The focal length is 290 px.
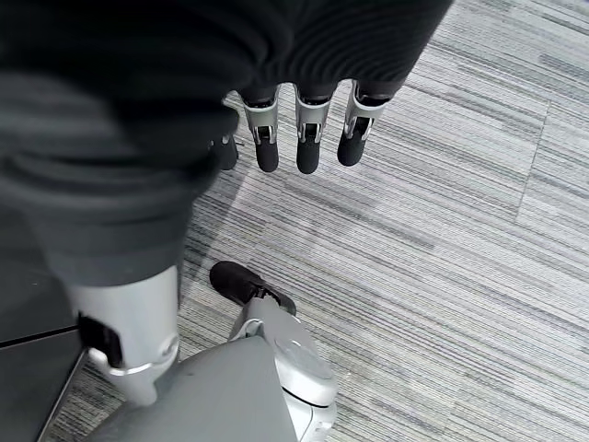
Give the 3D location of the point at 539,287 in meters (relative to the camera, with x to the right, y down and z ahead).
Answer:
(0.532, 0.110, 0.596)

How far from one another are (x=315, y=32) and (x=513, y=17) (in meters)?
0.97

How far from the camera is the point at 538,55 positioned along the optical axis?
677 millimetres

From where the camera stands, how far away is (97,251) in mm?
62

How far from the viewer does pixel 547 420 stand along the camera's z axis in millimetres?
557

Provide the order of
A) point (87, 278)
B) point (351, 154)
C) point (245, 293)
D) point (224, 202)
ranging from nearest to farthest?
point (87, 278) < point (351, 154) < point (245, 293) < point (224, 202)

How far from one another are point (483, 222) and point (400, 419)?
43.4 centimetres

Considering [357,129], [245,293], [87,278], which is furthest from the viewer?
[245,293]

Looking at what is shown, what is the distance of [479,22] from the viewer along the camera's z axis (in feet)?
2.28

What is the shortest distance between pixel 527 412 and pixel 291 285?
1.708ft

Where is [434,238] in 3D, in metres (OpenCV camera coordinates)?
(0.325, 0.010, 0.614)

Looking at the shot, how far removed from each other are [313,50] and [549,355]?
0.79 meters

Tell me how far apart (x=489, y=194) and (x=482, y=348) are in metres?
0.32

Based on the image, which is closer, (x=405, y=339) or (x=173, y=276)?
(x=173, y=276)

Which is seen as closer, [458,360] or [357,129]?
[357,129]

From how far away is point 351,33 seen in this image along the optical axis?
0.07 metres

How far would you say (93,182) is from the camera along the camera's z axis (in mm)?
53

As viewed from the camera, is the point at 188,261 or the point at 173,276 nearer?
the point at 173,276

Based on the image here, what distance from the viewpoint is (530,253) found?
607mm

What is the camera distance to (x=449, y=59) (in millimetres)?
680

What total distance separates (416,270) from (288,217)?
11.33 inches

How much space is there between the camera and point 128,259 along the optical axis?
0.216 ft

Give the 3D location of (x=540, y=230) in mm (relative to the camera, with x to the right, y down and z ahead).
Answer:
(550, -8, 615)
